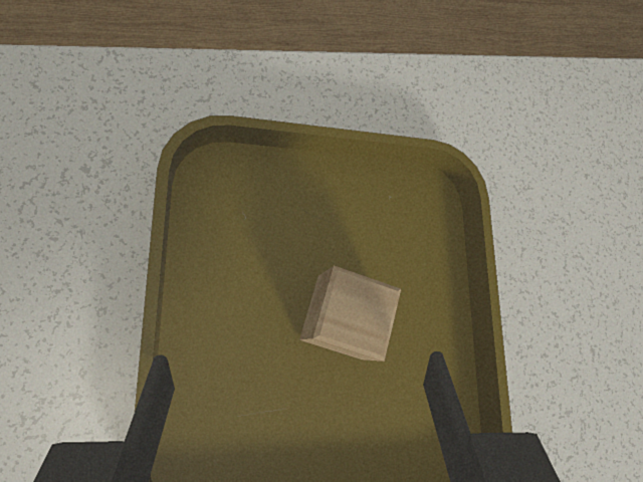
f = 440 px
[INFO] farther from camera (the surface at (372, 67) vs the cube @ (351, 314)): surface at (372, 67)
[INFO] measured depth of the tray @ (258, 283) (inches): 5.4
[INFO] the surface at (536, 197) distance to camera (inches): 7.0
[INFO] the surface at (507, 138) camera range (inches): 7.1
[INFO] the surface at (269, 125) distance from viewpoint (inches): 5.5
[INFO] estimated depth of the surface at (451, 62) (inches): 7.2
